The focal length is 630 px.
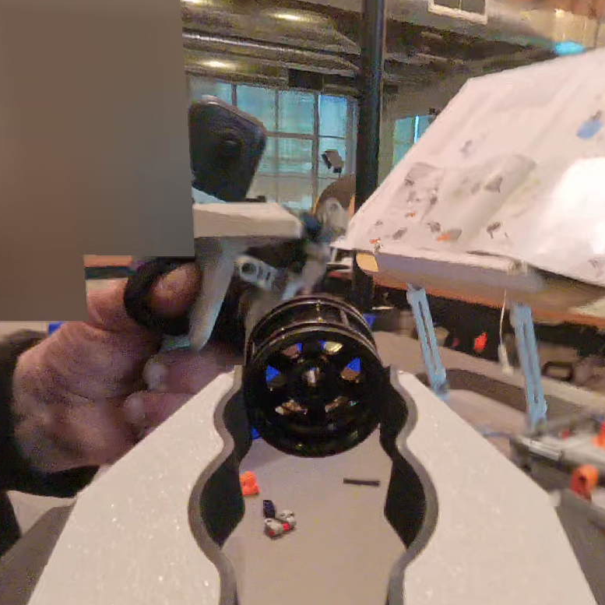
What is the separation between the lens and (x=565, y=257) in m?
0.499

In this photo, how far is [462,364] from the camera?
93.9 cm

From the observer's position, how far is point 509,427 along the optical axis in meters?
0.633

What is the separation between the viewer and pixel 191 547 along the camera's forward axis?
7.9 centimetres

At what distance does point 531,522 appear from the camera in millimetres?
85
